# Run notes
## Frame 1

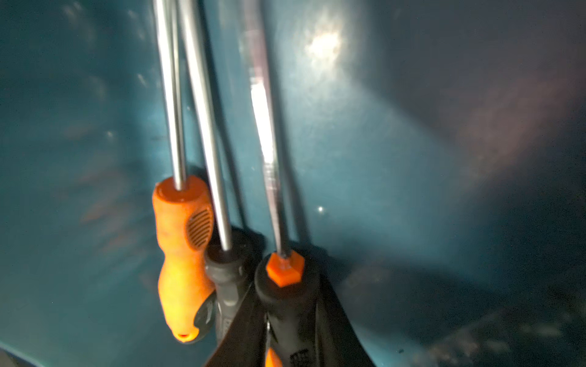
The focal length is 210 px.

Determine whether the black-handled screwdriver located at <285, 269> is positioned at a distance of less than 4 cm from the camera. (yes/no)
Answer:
no
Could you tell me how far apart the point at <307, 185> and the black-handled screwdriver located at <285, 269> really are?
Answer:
It comes to 3.0 cm.
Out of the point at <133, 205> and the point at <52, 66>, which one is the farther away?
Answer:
The point at <133, 205> lies farther out.
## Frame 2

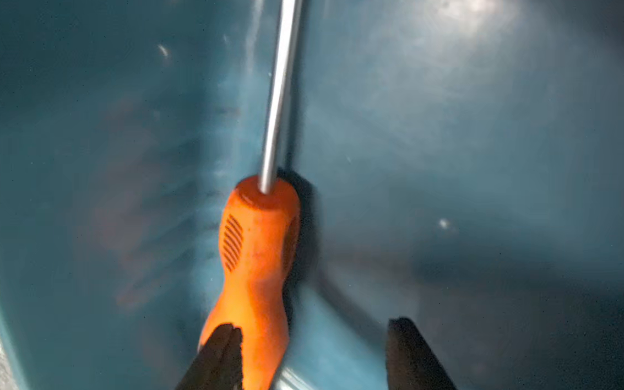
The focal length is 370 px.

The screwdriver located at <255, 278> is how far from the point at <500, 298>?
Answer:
About 6.5 cm, straight-line.
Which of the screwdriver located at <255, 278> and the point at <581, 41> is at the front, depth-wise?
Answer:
The point at <581, 41> is in front.
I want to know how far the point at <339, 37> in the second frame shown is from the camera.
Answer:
8.1 cm.
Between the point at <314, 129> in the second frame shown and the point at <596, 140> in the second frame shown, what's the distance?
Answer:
I get 6.1 cm.
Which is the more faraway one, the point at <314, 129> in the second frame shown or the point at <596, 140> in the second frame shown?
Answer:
The point at <314, 129> in the second frame shown is further.
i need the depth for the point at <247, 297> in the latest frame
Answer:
11.3 cm.
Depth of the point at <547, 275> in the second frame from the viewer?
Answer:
Close to 9.0 cm.
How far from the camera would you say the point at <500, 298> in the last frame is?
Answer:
9.7 cm, roughly.
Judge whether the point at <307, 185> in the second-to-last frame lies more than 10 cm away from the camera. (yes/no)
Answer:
no
